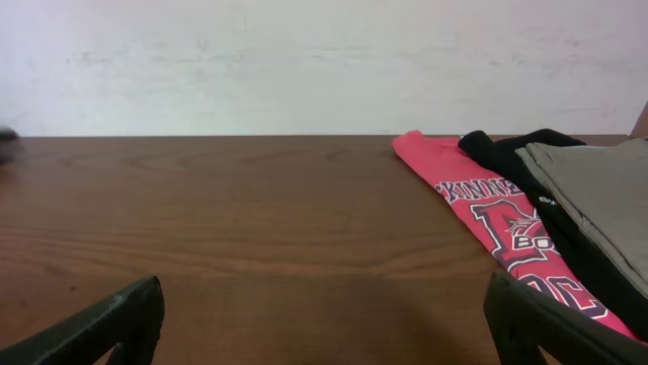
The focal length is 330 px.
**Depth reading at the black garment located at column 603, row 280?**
around 293 millimetres

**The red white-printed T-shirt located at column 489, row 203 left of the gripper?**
no

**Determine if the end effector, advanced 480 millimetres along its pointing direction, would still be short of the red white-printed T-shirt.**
no

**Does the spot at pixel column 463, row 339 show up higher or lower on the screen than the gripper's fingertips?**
lower

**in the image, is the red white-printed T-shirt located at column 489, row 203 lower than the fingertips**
no

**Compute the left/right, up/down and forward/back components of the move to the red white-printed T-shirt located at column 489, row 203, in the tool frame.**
208 millimetres right, 123 millimetres down, 289 millimetres forward

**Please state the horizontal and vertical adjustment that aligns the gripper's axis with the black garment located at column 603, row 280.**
254 millimetres right, 132 millimetres down

